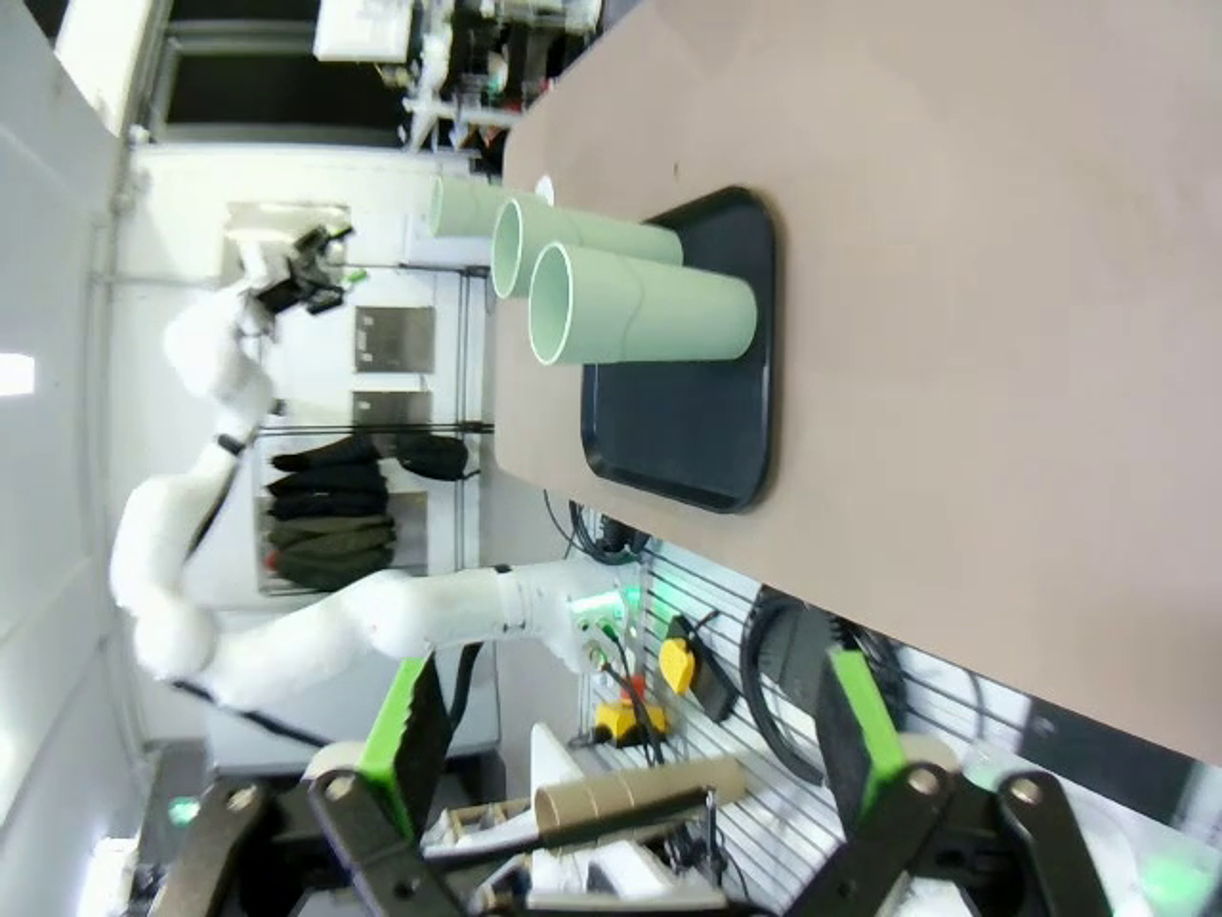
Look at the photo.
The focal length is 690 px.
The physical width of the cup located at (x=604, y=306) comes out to 71 millimetres.
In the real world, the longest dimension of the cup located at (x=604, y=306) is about 172 millimetres.
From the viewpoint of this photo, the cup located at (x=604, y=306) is 449 millimetres away.
